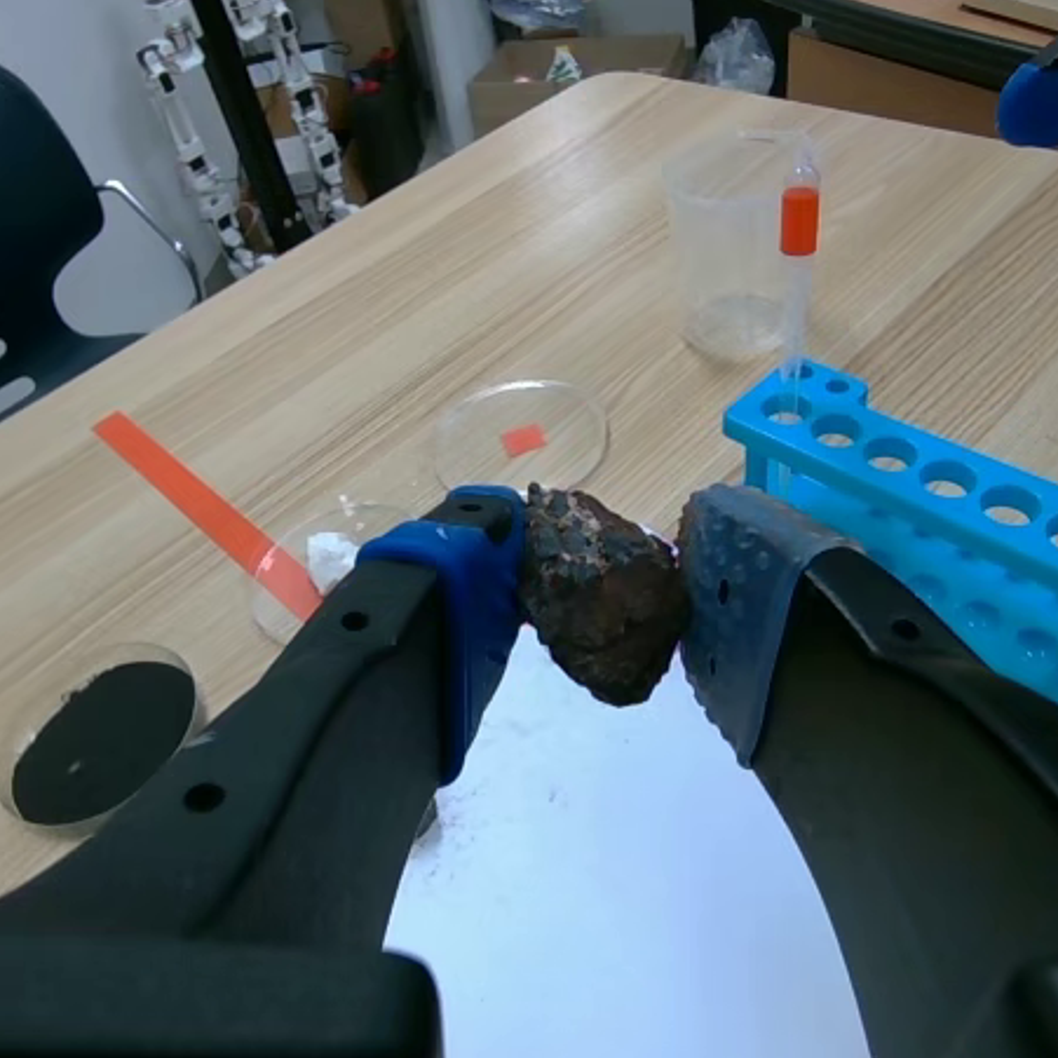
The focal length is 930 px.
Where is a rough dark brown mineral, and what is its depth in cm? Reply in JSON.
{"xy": [599, 597], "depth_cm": 14.0}
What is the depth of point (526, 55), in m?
2.36
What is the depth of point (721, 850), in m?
0.32
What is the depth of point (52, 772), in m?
0.39
